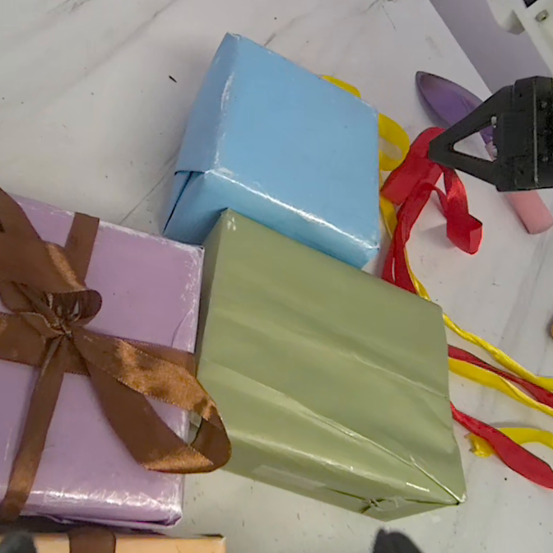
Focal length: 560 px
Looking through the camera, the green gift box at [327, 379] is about 12.7 inches away.
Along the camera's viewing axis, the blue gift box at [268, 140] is 14.7 inches out.
